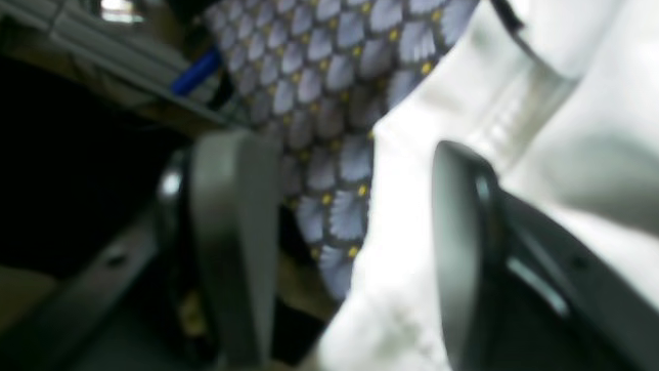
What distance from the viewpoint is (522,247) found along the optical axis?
8.3cm

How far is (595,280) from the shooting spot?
7.4 cm

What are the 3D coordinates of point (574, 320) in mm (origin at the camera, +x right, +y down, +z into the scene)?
(31, 17, 69)

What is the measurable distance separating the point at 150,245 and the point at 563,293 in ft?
0.20

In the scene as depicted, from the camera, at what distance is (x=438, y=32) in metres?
0.24

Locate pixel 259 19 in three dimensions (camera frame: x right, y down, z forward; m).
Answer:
(-0.045, -0.107, 0.376)

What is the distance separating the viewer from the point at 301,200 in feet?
0.90

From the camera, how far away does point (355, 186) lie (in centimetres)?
24.6

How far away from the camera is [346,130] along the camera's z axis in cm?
26.5

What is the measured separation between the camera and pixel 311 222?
262 mm

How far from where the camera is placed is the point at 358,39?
0.28 m

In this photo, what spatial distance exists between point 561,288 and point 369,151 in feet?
0.57

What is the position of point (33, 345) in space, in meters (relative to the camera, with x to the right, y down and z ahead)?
(-0.035, 0.019, 0.067)

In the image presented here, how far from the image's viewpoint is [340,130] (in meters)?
0.27
